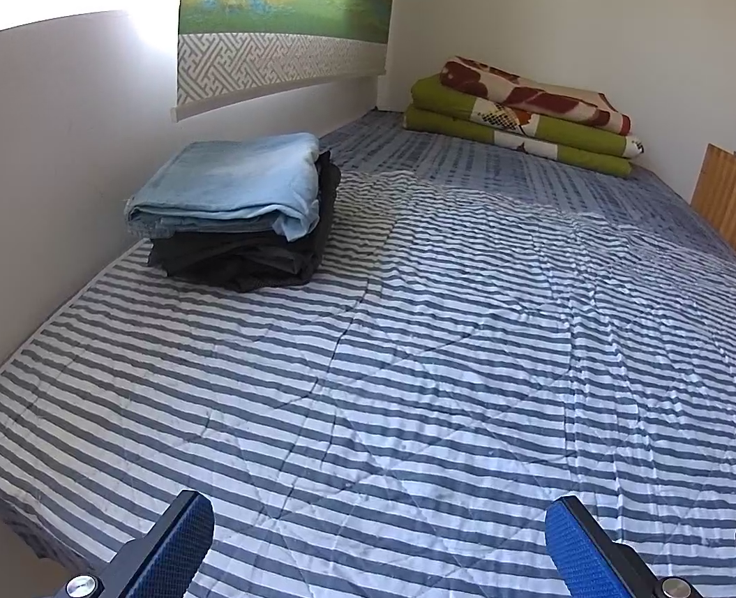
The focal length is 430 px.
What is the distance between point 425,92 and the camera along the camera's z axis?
1.782 m

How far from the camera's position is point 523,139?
1689 mm

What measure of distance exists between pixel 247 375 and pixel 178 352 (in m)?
0.105

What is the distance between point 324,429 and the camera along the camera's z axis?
1.297 feet

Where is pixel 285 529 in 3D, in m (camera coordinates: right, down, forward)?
(-0.067, 0.180, 0.302)

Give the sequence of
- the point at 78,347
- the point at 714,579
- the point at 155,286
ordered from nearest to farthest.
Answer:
the point at 714,579
the point at 78,347
the point at 155,286

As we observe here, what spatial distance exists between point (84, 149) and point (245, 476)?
60.1cm

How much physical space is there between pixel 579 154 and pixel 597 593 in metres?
1.922

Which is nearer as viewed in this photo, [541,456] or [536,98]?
[541,456]

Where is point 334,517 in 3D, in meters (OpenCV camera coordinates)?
(-0.028, 0.174, 0.314)

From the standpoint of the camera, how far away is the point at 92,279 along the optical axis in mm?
658

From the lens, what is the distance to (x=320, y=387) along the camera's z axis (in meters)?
0.444

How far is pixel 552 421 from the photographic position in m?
0.413

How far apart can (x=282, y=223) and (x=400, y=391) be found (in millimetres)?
288

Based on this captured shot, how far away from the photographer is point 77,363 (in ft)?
1.501

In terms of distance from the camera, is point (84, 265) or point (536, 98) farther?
point (536, 98)

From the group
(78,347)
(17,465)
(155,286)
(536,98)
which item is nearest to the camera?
(17,465)

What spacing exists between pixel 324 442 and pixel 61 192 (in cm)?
57.4

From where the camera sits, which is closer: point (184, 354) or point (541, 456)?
point (541, 456)

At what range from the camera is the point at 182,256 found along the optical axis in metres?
0.617

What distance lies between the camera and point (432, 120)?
1.825 metres

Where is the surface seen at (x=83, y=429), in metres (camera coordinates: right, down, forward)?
(-0.307, 0.125, 0.372)

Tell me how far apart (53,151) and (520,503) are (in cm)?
76.7
